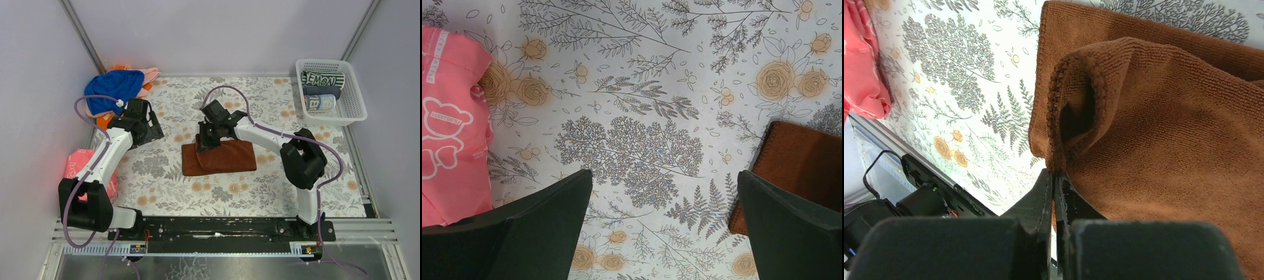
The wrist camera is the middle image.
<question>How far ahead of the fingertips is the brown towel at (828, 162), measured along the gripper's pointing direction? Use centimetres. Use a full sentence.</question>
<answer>The fingertips would draw level with the brown towel at (828, 162) after a forward move of 8.2 centimetres.</answer>
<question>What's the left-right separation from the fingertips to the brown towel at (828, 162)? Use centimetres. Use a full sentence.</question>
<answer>Seen from the wrist camera, the brown towel at (828, 162) is offset from the fingertips by 18.2 centimetres right.</answer>
